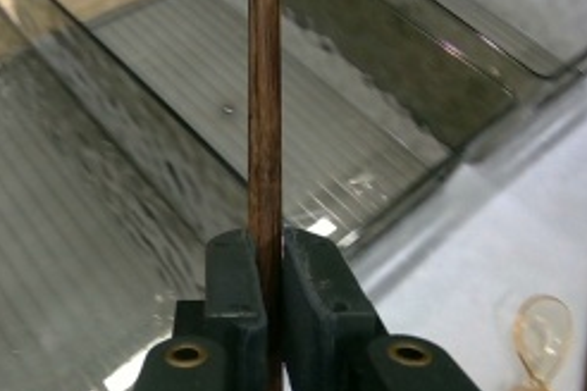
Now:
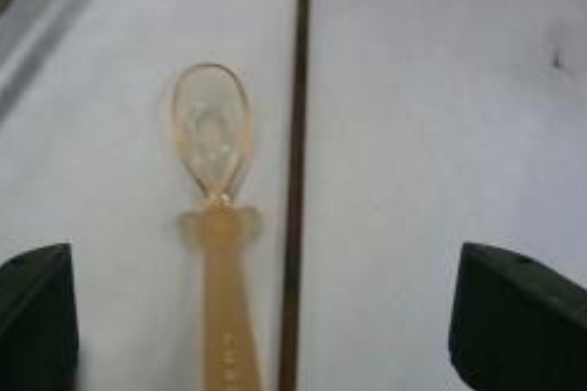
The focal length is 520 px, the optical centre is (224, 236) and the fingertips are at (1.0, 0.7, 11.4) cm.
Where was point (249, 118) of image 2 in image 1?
[569, 338]
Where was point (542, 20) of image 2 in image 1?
out of view
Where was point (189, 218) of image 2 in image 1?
[521, 390]
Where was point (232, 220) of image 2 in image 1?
out of view
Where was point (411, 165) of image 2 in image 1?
out of view
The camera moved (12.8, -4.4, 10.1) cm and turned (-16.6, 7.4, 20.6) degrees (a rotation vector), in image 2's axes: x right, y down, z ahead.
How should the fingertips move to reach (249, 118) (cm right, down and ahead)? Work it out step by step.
In image 1: (569, 338)
Lens distortion: small
With the camera's turn undone = (569, 338) rotated by (16.6, -7.4, -20.6) degrees = (472, 78)
Disparity in x = 472 - 249 = 223 px
Pixels from centre = 472 - 224 = 248 px
Depth = (focal length * move right - pixels from centre * move ahead) / disparity = (520 * 12.8 - 248 * 10.1) / 223 = (6656 - 2504.8) / 223 = 4151.2 / 223 = 18.6 cm
Right of the camera = (x - centre x) * depth / focal length = (249 - 224) * 18.6 / 520 = 0.9 cm
Down from the camera = (y - centre y) * depth / focal length = (118 - 236) * 18.6 / 520 = -4.2 cm
From the fingertips = (right, down, depth) - fingertips = (0.9, -4.2, 18.6) - (1.0, 0.7, 11.4) = (-0.1, -4.9, 7.2) cm
Would closing now pinch that exact spot? no
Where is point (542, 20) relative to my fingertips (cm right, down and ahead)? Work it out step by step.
In image 1: out of view, so can't triangulate
Depth ≈ 21.8 cm
Right of the camera ≈ 13.5 cm
Down from the camera ≈ -9.2 cm
From the fingertips = (right, down, depth) - fingertips = (13.5, -9.2, 21.8) - (1.0, 0.7, 11.4) = (12.5, -9.9, 10.4) cm
Would closing now pinch that exact spot? no
